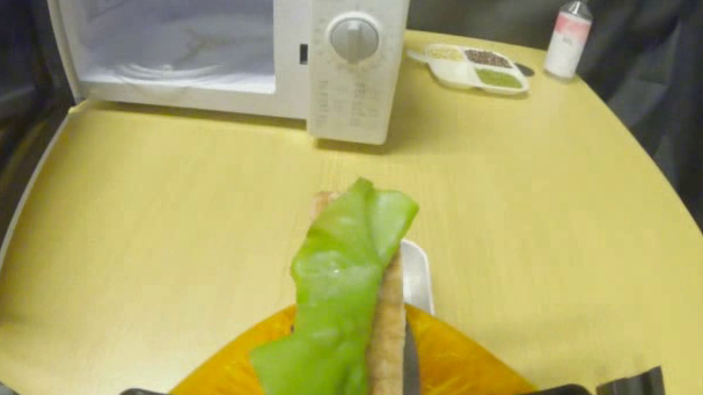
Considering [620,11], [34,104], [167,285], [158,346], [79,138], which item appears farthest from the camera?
[620,11]

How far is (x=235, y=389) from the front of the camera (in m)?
0.086

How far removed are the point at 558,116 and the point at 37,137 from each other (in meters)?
0.725

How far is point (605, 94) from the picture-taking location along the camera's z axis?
75.3 centimetres

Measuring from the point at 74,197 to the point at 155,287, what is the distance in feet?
0.532

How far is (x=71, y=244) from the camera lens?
10.82 inches

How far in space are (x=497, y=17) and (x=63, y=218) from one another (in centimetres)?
82.2

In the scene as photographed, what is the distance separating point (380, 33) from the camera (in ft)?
0.928

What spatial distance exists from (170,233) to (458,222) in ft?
0.862

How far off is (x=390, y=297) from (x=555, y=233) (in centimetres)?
28.3

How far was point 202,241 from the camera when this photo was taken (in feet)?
0.987

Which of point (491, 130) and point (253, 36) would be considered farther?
point (491, 130)

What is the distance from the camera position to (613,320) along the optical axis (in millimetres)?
260

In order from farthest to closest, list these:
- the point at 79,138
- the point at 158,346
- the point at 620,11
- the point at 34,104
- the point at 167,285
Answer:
the point at 620,11, the point at 79,138, the point at 34,104, the point at 167,285, the point at 158,346

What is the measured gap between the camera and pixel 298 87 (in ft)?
1.211

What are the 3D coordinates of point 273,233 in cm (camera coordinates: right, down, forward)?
(-6.7, 3.6, 31.6)

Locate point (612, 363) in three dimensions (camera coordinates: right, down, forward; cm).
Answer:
(22.0, 17.0, 23.0)

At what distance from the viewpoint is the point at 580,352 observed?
241mm

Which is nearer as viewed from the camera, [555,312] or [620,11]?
[555,312]

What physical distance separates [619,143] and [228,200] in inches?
21.58

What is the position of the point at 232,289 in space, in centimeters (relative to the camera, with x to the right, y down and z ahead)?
(-9.2, 8.3, 27.4)

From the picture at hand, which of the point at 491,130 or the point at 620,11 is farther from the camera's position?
the point at 620,11

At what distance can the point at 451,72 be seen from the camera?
0.537 meters
